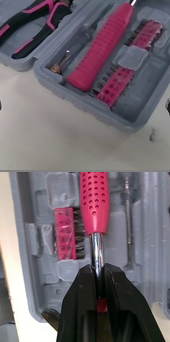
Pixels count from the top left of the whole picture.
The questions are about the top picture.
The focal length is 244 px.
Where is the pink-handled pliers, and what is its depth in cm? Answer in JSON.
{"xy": [54, 17], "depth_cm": 29.0}
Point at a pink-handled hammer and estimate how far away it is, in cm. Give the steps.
Pixel: (102, 44)
Edges: (98, 33), (117, 44)
Apparent span = √((117 - 98)² + (44 - 33)²) = 22 px
True span ≈ 2.5 cm
Distance from the camera = focal length · true span / apparent span = 244 · 2.5 / 22 = 27.7 cm
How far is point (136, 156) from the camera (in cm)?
20.9
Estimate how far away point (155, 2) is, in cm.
30.7
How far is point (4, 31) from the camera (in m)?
0.282
